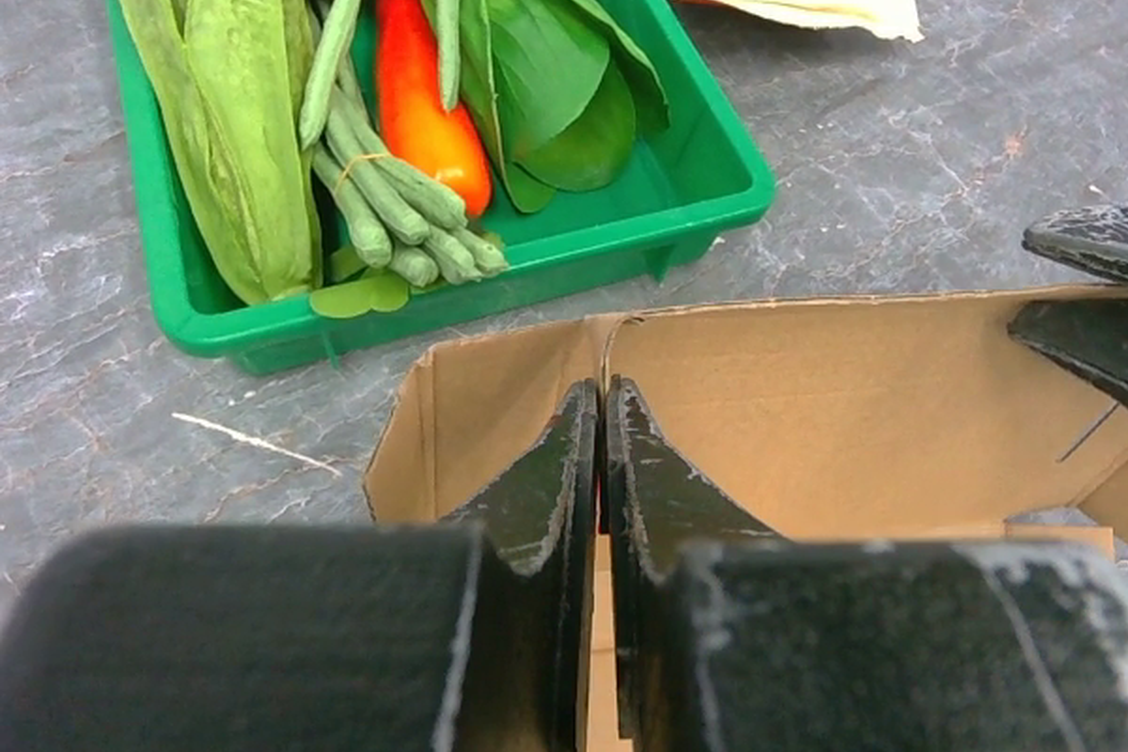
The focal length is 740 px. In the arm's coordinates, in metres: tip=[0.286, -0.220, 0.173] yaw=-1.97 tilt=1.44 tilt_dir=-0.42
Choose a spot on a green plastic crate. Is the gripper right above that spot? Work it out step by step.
Green plastic crate: at (696, 181)
Where the gripper would land: (528, 580)
Error right in the picture ≈ 0.068 m
Error up in the picture ≈ 0.185 m
Picture right, in the arm's axes = (cos(yaw), sin(yaw)) = (cos(-1.97), sin(-1.97)) = (-0.389, -0.921)
Picture up, in the arm's axes = (-sin(yaw), cos(yaw)) = (0.921, -0.389)
Move = error right · picture right + error up · picture up = 0.068 · (-0.389, -0.921) + 0.185 · (0.921, -0.389) = (0.144, -0.135) m
Goal = tip + move = (0.286, -0.220) + (0.144, -0.135) = (0.430, -0.355) m
Length of the move = √(0.144² + (-0.135)²) = 0.197 m
Lined up (within 0.02 m)? 0.197 ≥ 0.02, so no
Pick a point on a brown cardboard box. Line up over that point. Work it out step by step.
Brown cardboard box: at (854, 418)
Where the gripper would land: (528, 580)
Error right in the picture ≈ 0.077 m
Error up in the picture ≈ 0.019 m
Picture right, in the arm's axes = (cos(yaw), sin(yaw)) = (cos(-1.97), sin(-1.97)) = (-0.389, -0.921)
Picture up, in the arm's axes = (-sin(yaw), cos(yaw)) = (0.921, -0.389)
Move = error right · picture right + error up · picture up = 0.077 · (-0.389, -0.921) + 0.019 · (0.921, -0.389) = (-0.012, -0.078) m
Goal = tip + move = (0.286, -0.220) + (-0.012, -0.078) = (0.274, -0.298) m
Length of the move = √((-0.012)² + (-0.078)²) = 0.079 m
Lined up to begin with (within 0.02 m)? 0.079 ≥ 0.02, so no
